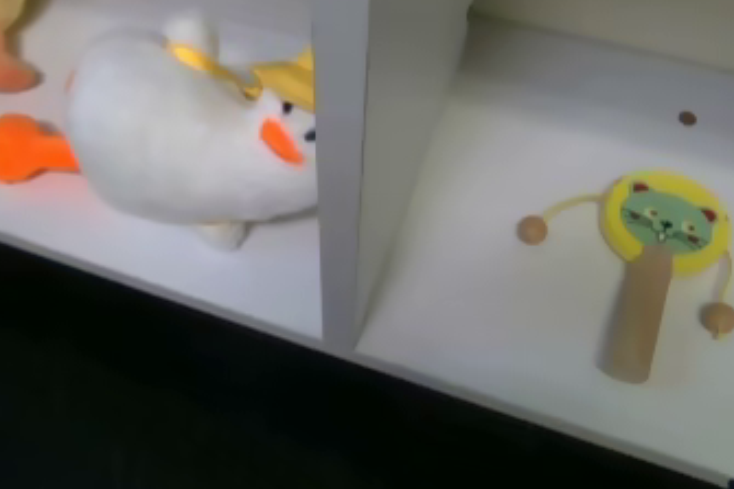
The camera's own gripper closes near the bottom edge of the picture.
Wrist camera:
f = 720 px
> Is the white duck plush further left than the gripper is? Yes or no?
Yes
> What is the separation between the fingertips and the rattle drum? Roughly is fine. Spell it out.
Two hundred forty-nine millimetres
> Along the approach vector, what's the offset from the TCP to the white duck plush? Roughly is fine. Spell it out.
One hundred eighty-seven millimetres
